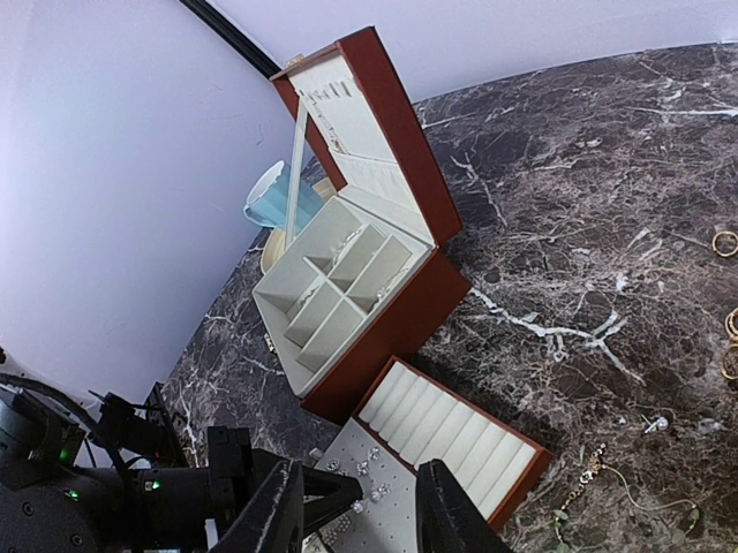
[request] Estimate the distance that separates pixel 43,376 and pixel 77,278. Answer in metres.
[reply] 0.222 metres.
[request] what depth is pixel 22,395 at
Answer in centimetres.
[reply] 18.3 centimetres.
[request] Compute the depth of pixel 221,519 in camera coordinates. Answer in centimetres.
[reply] 18.2 centimetres.
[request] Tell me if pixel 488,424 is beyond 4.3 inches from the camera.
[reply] Yep.
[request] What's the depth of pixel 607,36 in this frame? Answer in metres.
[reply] 0.373 metres.
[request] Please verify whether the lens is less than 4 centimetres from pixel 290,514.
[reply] Nope.
